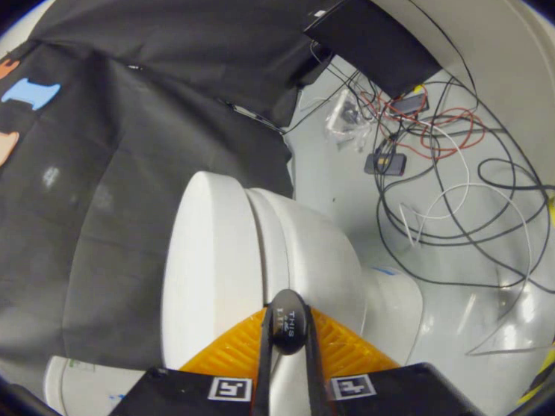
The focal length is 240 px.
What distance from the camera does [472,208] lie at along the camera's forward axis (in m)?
0.293

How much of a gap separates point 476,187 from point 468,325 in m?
0.244

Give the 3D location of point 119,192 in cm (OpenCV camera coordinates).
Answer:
(-48.9, -6.1, 64.5)

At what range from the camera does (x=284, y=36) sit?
767 mm

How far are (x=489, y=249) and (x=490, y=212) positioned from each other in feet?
0.208

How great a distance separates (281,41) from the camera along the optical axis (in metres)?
0.789

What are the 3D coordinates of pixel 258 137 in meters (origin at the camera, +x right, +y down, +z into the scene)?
(-0.088, -0.356, 1.039)

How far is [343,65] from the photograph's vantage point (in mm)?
800

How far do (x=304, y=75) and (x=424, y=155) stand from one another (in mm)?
844

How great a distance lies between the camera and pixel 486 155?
0.282 meters

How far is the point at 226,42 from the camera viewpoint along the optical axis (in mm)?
752

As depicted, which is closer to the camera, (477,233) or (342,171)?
(477,233)

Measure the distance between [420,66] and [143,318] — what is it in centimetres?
104.5

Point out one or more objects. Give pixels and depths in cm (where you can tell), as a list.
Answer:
- white toilet lid [195,269]
- pale floor [344,187]: 60.4 cm

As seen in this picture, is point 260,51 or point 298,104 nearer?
point 260,51

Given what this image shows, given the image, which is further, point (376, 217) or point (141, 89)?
point (141, 89)

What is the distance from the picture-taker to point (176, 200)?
754mm

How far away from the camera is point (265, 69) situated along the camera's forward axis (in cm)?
90.4
